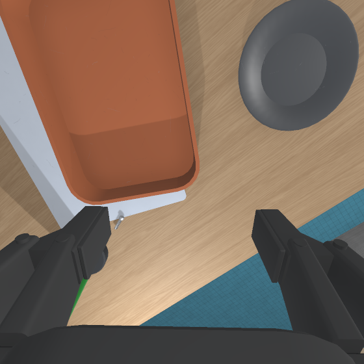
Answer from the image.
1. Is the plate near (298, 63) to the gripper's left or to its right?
right
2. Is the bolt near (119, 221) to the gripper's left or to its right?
left
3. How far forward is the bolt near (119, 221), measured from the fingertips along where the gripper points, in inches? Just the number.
10.3
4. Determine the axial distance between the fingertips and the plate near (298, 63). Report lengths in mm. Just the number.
287
